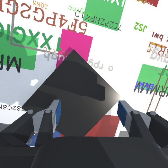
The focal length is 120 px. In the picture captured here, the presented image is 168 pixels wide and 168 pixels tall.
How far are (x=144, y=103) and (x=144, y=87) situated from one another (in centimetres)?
2.6

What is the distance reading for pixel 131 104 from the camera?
0.555 feet

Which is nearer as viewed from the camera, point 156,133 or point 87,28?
point 156,133

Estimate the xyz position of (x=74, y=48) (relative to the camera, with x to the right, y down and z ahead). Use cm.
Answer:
(-1.0, -3.8, 13.1)

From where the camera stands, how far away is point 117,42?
140mm

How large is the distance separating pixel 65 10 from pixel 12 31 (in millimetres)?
55

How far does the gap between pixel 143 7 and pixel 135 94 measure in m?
0.10

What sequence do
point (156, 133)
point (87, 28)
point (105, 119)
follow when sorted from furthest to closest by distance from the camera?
point (105, 119)
point (87, 28)
point (156, 133)

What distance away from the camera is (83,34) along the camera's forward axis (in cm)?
12.9

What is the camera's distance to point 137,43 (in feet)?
0.48

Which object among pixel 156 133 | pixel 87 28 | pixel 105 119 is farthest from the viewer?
pixel 105 119

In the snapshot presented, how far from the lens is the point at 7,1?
106 millimetres

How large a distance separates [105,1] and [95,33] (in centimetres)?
3.2

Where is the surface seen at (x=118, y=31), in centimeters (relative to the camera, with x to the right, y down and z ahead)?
(3.8, -5.9, 13.7)

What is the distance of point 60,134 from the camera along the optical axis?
0.16 m

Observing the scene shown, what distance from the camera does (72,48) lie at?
13.0cm

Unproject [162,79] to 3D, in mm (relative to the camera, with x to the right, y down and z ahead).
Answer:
(109, -6, 170)

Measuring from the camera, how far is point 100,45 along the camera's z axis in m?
0.14

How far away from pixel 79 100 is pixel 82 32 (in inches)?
2.98

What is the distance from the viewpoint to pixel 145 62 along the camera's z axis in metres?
0.16

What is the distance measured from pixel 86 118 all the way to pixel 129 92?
67mm

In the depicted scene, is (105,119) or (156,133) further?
(105,119)
